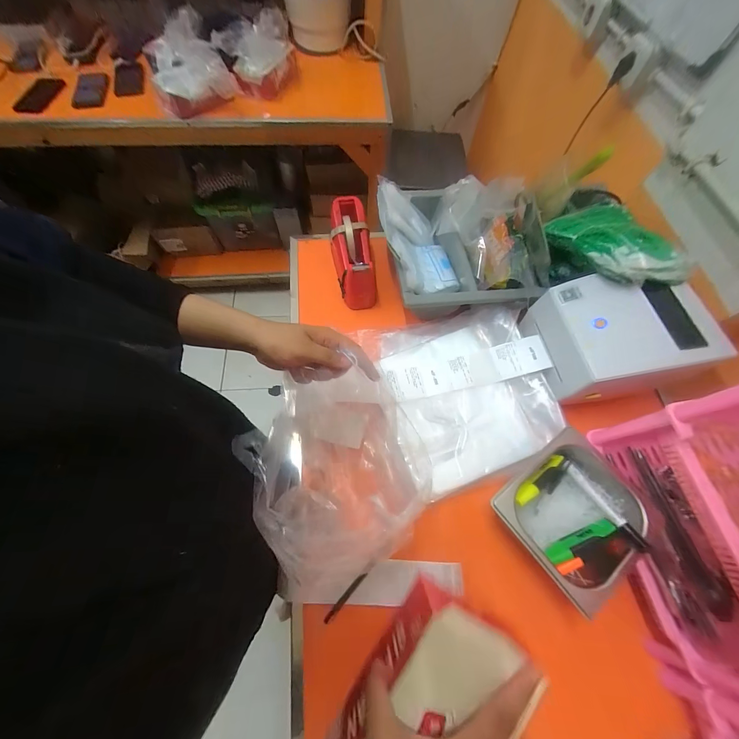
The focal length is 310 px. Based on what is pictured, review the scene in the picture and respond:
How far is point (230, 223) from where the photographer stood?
1.438 m

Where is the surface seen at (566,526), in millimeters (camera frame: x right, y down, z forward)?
(272, 217, 435)

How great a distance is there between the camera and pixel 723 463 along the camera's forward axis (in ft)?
1.287

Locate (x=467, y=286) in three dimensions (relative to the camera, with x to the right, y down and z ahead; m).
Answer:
(0.182, -0.155, 0.586)

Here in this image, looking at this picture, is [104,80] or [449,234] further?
[104,80]

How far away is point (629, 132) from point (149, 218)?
1.762 metres

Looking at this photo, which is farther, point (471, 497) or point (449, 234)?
point (449, 234)

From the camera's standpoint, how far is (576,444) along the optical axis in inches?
17.59

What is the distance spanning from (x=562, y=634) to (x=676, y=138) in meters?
0.846

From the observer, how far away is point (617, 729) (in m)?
0.404

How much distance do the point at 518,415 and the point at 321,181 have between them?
1068 mm

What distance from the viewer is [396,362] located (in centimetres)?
56.3

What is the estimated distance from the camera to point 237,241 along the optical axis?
1.531 meters

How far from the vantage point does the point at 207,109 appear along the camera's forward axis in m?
0.847

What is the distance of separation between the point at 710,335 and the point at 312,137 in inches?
41.46

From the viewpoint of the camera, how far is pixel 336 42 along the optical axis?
38.47 inches

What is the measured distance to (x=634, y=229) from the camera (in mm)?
525

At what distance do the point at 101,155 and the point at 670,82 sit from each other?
1.760 metres

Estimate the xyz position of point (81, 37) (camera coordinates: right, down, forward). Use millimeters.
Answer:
(-863, -996, 943)

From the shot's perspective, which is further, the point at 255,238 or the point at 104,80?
the point at 255,238

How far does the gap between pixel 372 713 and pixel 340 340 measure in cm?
32.2

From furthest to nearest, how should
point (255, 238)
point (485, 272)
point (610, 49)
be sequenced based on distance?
point (255, 238) → point (610, 49) → point (485, 272)

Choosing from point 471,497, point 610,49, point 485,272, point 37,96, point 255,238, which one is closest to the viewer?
point 471,497
